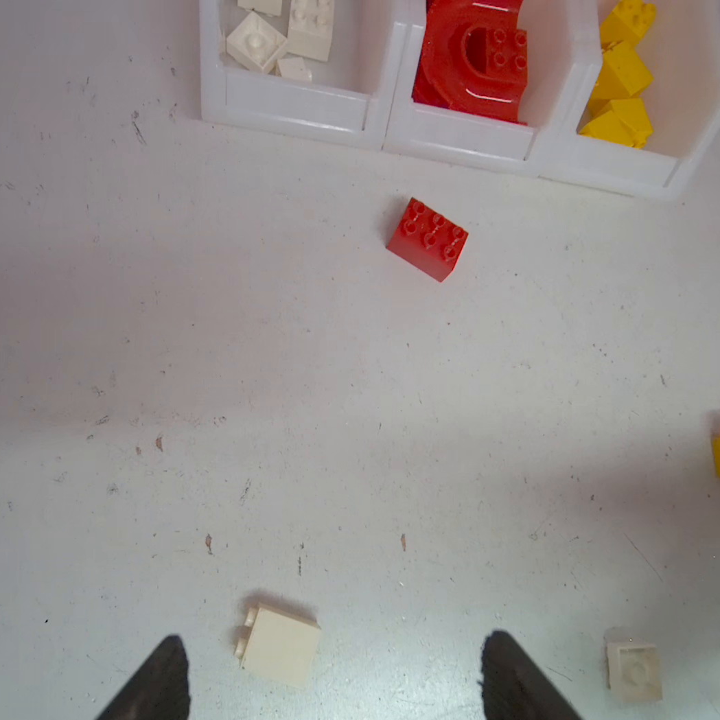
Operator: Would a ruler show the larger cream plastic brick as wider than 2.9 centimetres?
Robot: Yes
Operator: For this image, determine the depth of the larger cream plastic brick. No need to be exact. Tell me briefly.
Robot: Depth: 26 centimetres.
